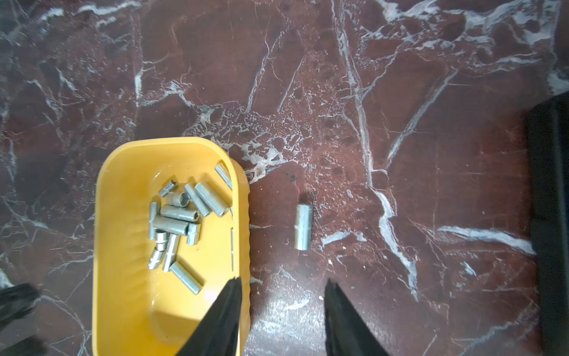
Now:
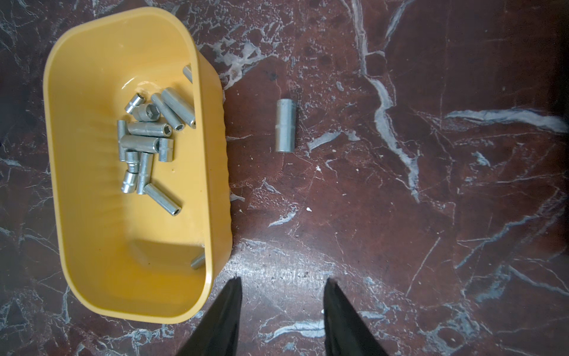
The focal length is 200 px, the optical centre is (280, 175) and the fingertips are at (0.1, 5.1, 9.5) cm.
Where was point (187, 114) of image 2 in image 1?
[217, 206]
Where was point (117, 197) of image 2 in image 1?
[143, 272]
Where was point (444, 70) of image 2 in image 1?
[436, 191]
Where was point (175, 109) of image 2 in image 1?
[206, 200]
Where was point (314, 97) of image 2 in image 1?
[327, 200]
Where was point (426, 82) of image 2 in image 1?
[421, 199]
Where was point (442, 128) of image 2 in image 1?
[435, 239]
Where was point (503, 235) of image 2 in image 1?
[490, 337]
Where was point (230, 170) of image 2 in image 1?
[251, 255]
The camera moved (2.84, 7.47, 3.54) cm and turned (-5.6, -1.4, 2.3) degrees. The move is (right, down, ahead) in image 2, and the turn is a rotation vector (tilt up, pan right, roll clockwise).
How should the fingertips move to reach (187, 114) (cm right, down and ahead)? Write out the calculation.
In image 1: (217, 206)
Lens distortion: small, but non-square pixels can throw off triangulation
Depth ~ 21.1 cm
Right of the camera ~ -9.7 cm
Down from the camera ~ -6.0 cm
Offset = (right, down, depth) - fingertips = (-9.7, -6.0, 21.1) - (0.1, 5.1, 9.5) = (-9.8, -11.1, 11.6) cm
If I closed now, would that point be between the fingertips? no
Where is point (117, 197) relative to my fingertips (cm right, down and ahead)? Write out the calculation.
In image 1: (143, 272)
Lens distortion: small, but non-square pixels can throw off triangulation
Depth ~ 24.0 cm
Right of the camera = (x - centre x) * depth / focal length = (117 - 280) * 24.0 / 200 = -19.6 cm
Down from the camera = (y - centre y) * depth / focal length = (197 - 175) * 24.0 / 200 = 2.6 cm
Offset = (right, down, depth) - fingertips = (-19.6, 2.6, 24.0) - (0.1, 5.1, 9.5) = (-19.7, -2.5, 14.5) cm
If I closed now, would that point be between the fingertips? no
